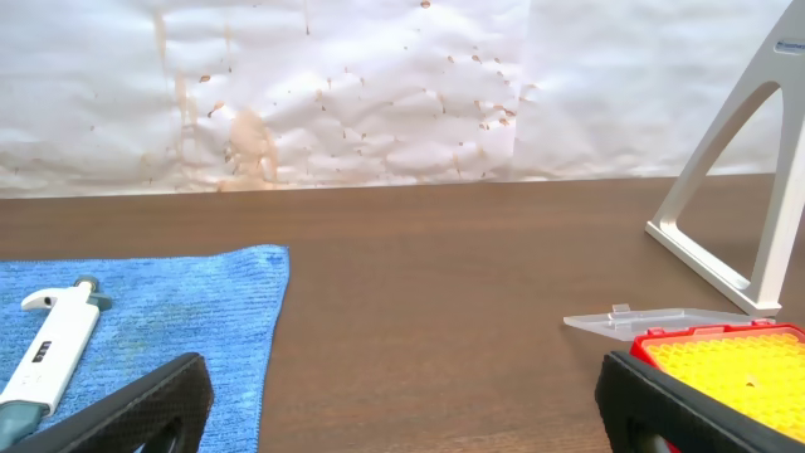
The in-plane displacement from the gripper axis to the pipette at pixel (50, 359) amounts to 10.2in to the left and 5.6in down.
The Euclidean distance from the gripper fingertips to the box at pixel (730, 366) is 10.5in.
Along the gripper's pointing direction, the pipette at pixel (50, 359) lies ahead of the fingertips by 5.2in.
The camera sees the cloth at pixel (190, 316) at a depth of 14.4in.
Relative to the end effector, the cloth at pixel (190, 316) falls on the left.
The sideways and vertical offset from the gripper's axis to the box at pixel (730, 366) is 8.0in to the right and 4.6in down.
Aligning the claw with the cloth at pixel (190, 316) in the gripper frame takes 7.8in to the left and 6.3in down.
